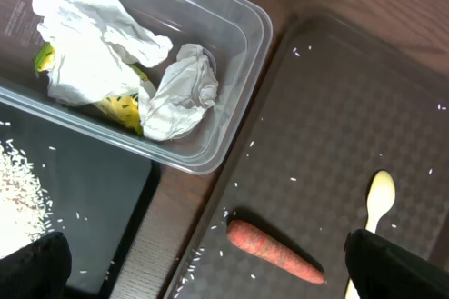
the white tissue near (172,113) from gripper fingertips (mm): 177
